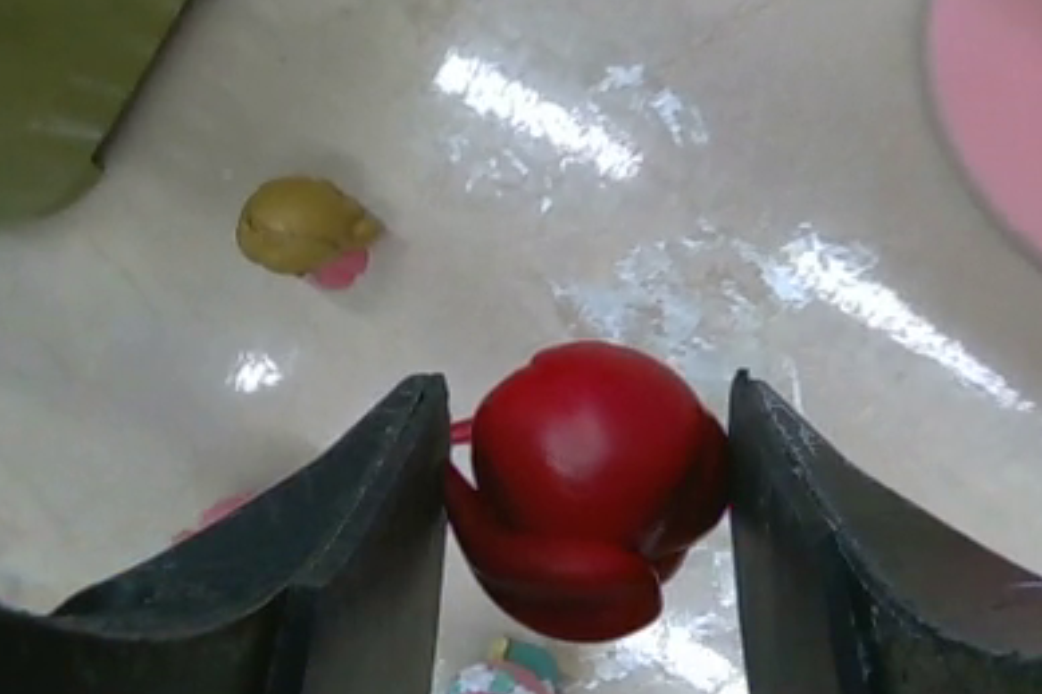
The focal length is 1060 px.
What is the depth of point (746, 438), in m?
0.12
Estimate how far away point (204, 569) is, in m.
0.08
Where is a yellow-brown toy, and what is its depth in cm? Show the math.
Location: (314, 231)
Edge pixels: (285, 273), (332, 185)
Size in the image = √((332 - 285)² + (273 - 185)²) = 100 px
True size ≈ 3.5 cm
Depth = focal length · true size / size in the image = 1060 · 3.5 / 100 = 37.1 cm
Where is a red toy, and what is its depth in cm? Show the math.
Location: (598, 454)
Edge pixels: (486, 591), (689, 388)
Size in the image = √((689 - 486)² + (591 - 388)²) = 287 px
True size ≈ 3.6 cm
Depth = focal length · true size / size in the image = 1060 · 3.6 / 287 = 13.3 cm
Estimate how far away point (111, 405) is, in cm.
41.5
